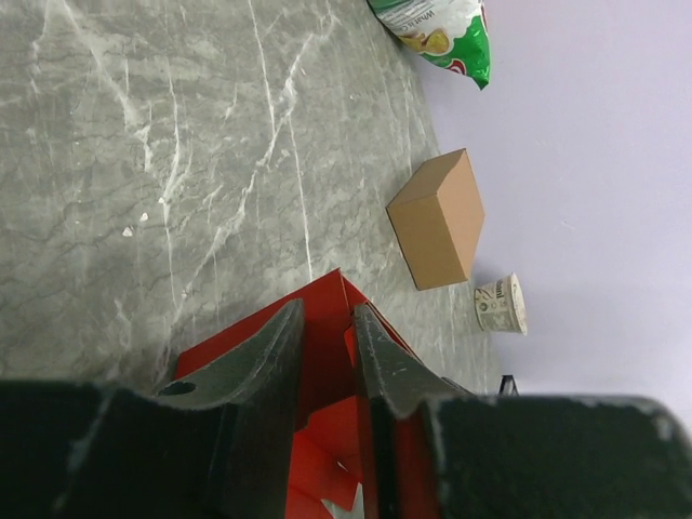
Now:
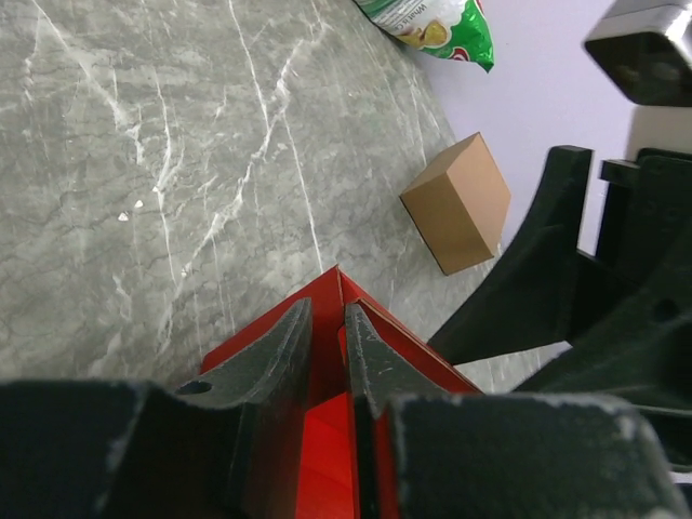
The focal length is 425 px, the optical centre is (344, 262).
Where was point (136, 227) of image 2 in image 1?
[140, 243]
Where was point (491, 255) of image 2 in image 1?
[463, 276]
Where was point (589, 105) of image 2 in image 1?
[568, 137]
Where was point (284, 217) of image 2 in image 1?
[282, 231]
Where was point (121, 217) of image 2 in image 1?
[126, 233]
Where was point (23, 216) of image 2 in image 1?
[23, 232]
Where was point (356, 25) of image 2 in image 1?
[362, 20]
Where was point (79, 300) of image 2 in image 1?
[79, 327]
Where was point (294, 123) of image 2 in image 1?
[298, 128]
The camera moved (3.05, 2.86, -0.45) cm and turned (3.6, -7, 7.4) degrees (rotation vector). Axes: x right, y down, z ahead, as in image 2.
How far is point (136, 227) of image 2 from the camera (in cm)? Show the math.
Match in image 1: (140, 243)
Lens distortion: small
Corrected for the turn = (140, 243) rotated by (-3.6, 7, -7.4) degrees = (201, 292)
Parallax in x = 201 - 136 = 65 px
Pixels from centre = 201 - 344 = -143 px
Depth = (focal length * move right - pixels from centre * move ahead) / parallax = (425 * 3.05 - (-143) * (-0.45)) / 65 = (1296.25 - 64.35) / 65 = 1231.9 / 65 = 19.0 cm
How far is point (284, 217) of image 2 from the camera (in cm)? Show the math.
Match in image 1: (282, 231)
Lens distortion: small
Corrected for the turn = (282, 231) rotated by (-3.6, 7, -7.4) degrees = (333, 263)
Parallax in x = 333 - 284 = 49 px
Pixels from centre = 333 - 344 = -11 px
Depth = (focal length * move right - pixels from centre * move ahead) / parallax = (425 * 3.05 - (-11) * (-0.45)) / 49 = (1296.25 - 4.95) / 49 = 1291.3 / 49 = 26.4 cm
